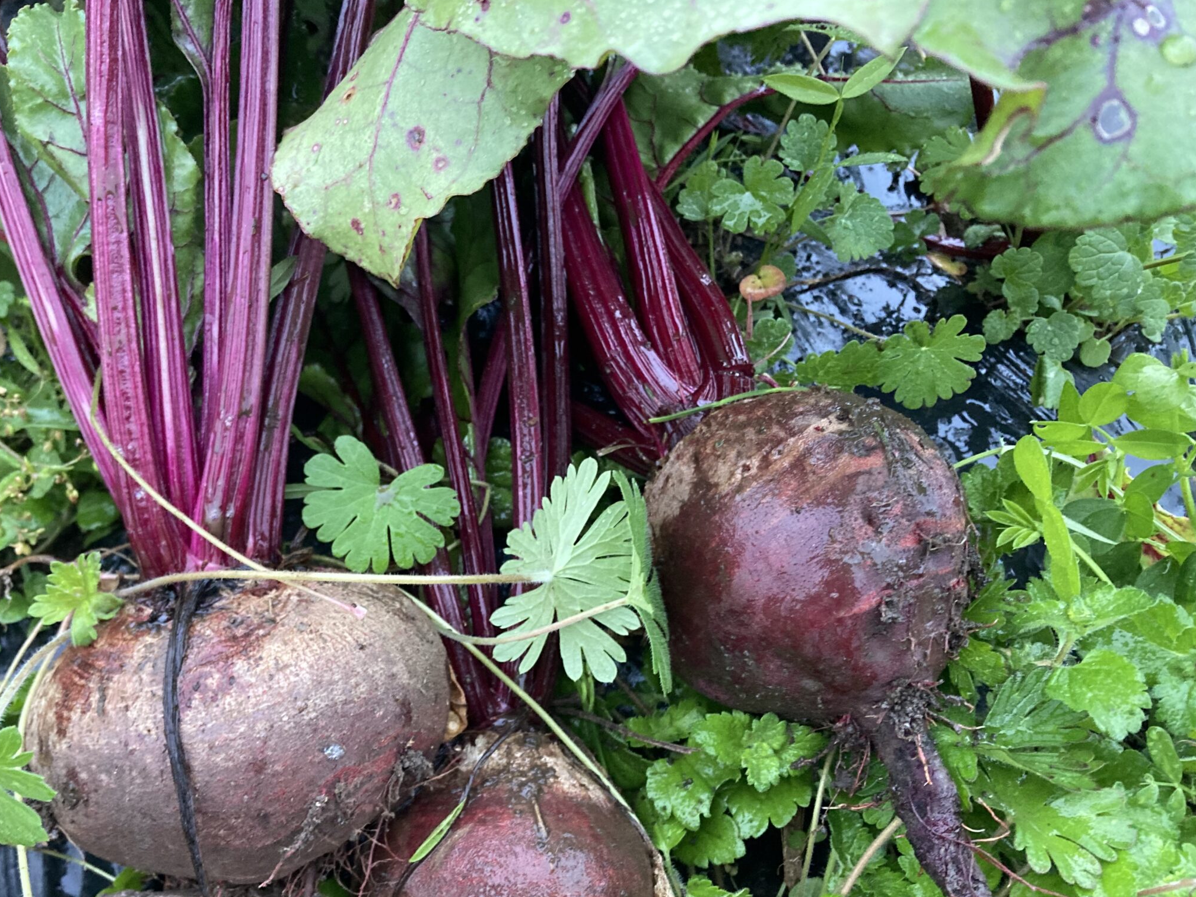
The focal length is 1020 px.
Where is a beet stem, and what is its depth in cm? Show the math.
Pixel: (414, 458)
Edge pixels: (355, 266), (483, 713)
Span in pixels = √((483 - 355)² + (713 - 266)²) = 465 px
True span ≈ 11.8 cm
Distance = focal length · true span / span in pixels = 1020 · 11.8 / 465 = 25.9 cm
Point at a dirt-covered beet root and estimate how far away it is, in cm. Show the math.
Pixel: (243, 727)
Edge pixels: (37, 769), (449, 678)
Span in pixels = √((449 - 37)² + (769 - 678)²) = 422 px
True span ≈ 9.0 cm
Distance = focal length · true span / span in pixels = 1020 · 9.0 / 422 = 21.8 cm
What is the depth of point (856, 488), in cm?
20.8
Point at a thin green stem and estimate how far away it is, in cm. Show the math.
Pixel: (327, 576)
Edge pixels: (120, 591), (539, 579)
Span in pixels = √((539 - 120)² + (591 - 579)²) = 419 px
True span ≈ 8.9 cm
Distance = focal length · true span / span in pixels = 1020 · 8.9 / 419 = 21.7 cm
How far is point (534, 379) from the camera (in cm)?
24.9
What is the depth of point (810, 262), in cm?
29.6
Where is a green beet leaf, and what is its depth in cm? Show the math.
Pixel: (409, 137)
Edge pixels: (299, 222), (545, 58)
Span in pixels = √((545 - 299)² + (222 - 58)²) = 296 px
True span ≈ 5.6 cm
Distance = focal length · true span / span in pixels = 1020 · 5.6 / 296 = 19.3 cm
